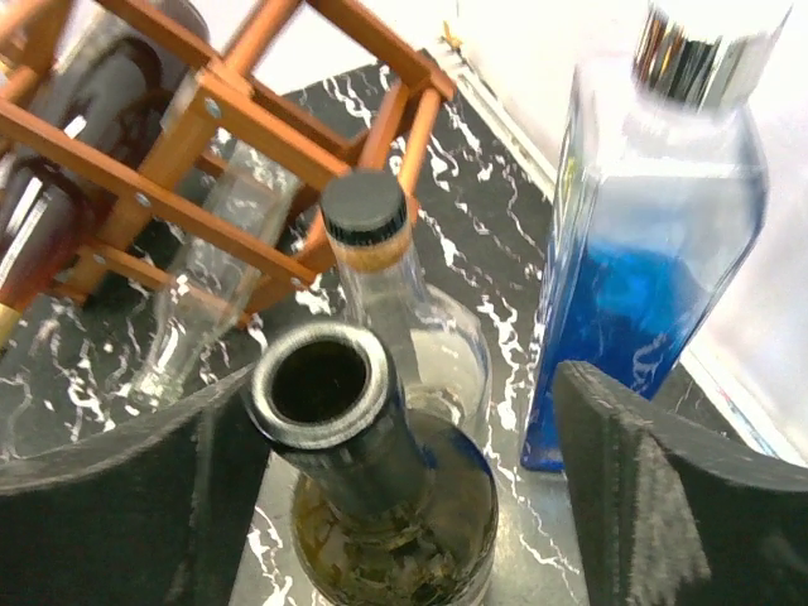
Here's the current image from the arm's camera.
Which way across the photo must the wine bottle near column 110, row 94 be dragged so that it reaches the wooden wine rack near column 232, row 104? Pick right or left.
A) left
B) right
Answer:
B
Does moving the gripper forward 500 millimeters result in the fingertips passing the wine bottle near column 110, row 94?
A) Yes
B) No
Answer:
A
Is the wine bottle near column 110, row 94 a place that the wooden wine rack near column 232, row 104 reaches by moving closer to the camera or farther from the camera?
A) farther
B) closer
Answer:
A
